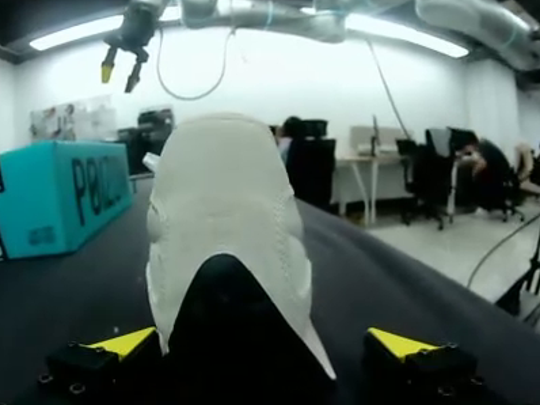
the surface at x=116, y=8 → the surface at x=228, y=180 length - 3.3 meters
the surface at x=116, y=8 distance from viewpoint - 2.2 meters
depth at the surface at x=228, y=180 - 0.1 meters
3D distance between the surface at x=474, y=75 and the surface at x=346, y=125 - 2.8 meters
measured depth of the surface at x=323, y=280 - 0.2 meters
range the surface at x=304, y=101 to the surface at x=387, y=196 - 1.7 meters
the surface at x=304, y=101 depth - 3.3 meters
